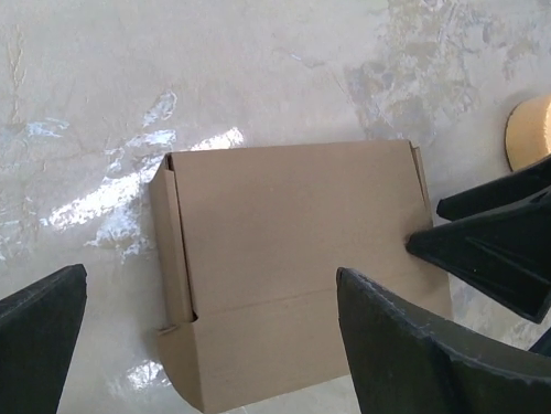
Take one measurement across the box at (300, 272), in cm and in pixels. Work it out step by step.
Physical span ≈ 13.9 cm
Endpoints: (293, 146), (307, 385)
Span in pixels = √((307 − 293)² + (385 − 146)²) = 239 px
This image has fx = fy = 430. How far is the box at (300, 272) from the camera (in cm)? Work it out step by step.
Depth = focal length × physical span / span in pixels = 430 × 13.9 / 239 = 25.0 cm
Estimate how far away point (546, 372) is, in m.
0.061
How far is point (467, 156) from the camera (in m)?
0.389
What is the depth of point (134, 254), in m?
0.275
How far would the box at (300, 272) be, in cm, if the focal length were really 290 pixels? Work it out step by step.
Depth = focal length × physical span / span in pixels = 290 × 13.9 / 239 = 16.9 cm
